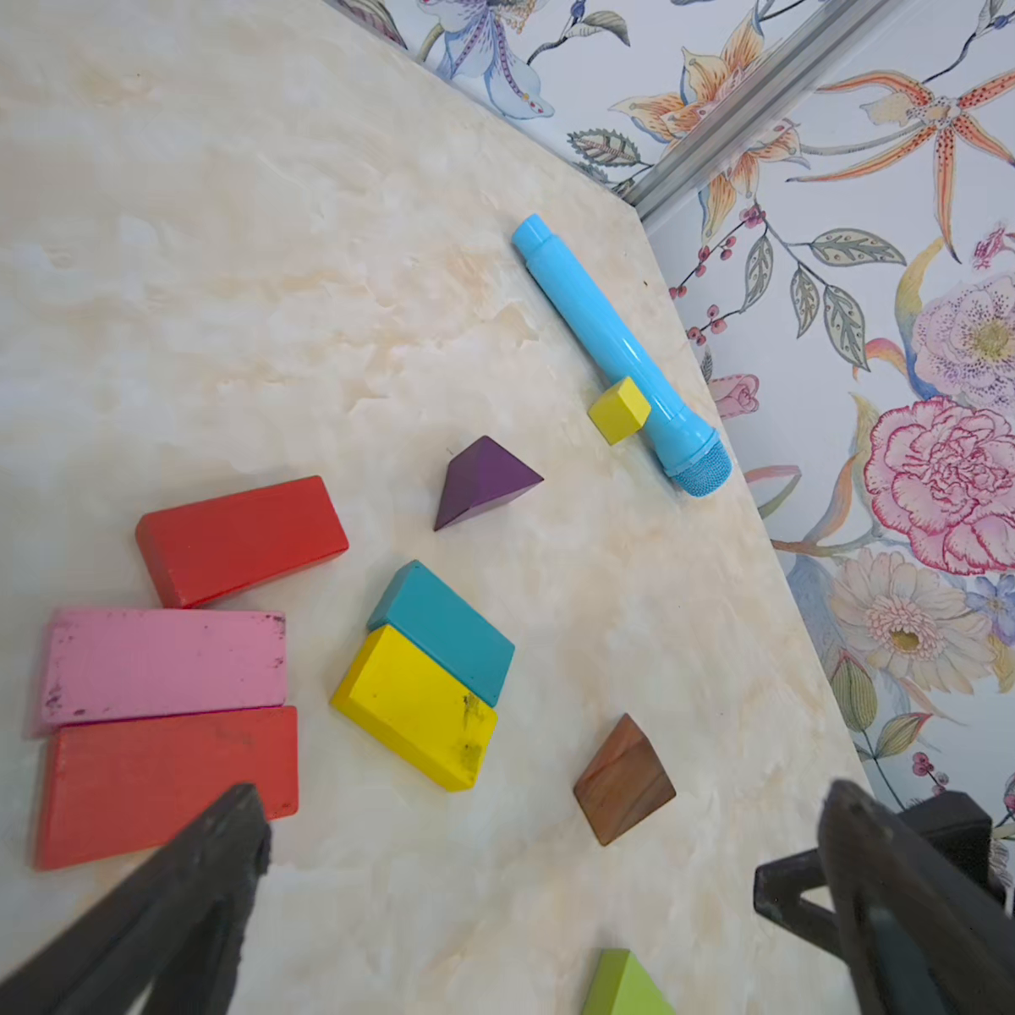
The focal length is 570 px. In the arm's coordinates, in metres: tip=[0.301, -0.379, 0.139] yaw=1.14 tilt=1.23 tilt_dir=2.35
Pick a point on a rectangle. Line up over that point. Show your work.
Rectangle: at (134, 664)
Where the gripper would land: (246, 863)
Error right in the picture ≈ -0.048 m
Error up in the picture ≈ 0.041 m
Picture right, in the arm's axes = (cos(yaw), sin(yaw)) = (cos(1.14), sin(1.14)) = (0.418, 0.909)
Picture up, in the arm's axes = (-sin(yaw), cos(yaw)) = (-0.909, 0.418)
Move = error right · picture right + error up · picture up = -0.048 · (0.418, 0.909) + 0.041 · (-0.909, 0.418) = (-0.057, -0.026) m
Target = tip + move = (0.301, -0.379) + (-0.057, -0.026) = (0.244, -0.405) m
Length of the move = √((-0.057)² + (-0.026)²) = 0.063 m
Lined up to begin with (within 0.02 m)? 0.063 ≥ 0.02, so no
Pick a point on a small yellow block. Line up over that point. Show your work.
Small yellow block: at (398, 695)
Where the gripper would land: (246, 863)
Error right in the picture ≈ 0.033 m
Error up in the picture ≈ 0.049 m
Picture right, in the arm's axes = (cos(yaw), sin(yaw)) = (cos(1.14), sin(1.14)) = (0.418, 0.909)
Picture up, in the arm's axes = (-sin(yaw), cos(yaw)) = (-0.909, 0.418)
Move = error right · picture right + error up · picture up = 0.033 · (0.418, 0.909) + 0.049 · (-0.909, 0.418) = (-0.031, 0.050) m
Target = tip + move = (0.301, -0.379) + (-0.031, 0.050) = (0.270, -0.329) m
Length of the move = √((-0.031)² + 0.050²) = 0.059 m
Lined up to begin with (within 0.02 m)? 0.059 ≥ 0.02, so no
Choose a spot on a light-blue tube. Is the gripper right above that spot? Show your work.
Light-blue tube: at (686, 441)
Where the gripper would land: (246, 863)
Error right in the picture ≈ 0.230 m
Error up in the picture ≈ 0.260 m
Picture right, in the arm's axes = (cos(yaw), sin(yaw)) = (cos(1.14), sin(1.14)) = (0.418, 0.909)
Picture up, in the arm's axes = (-sin(yaw), cos(yaw)) = (-0.909, 0.418)
Move = error right · picture right + error up · picture up = 0.230 · (0.418, 0.909) + 0.260 · (-0.909, 0.418) = (-0.140, 0.318) m
Target = tip + move = (0.301, -0.379) + (-0.140, 0.318) = (0.161, -0.061) m
Length of the move = √((-0.140)² + 0.318²) = 0.347 m
Lined up (within 0.02 m)? 0.347 ≥ 0.02, so no
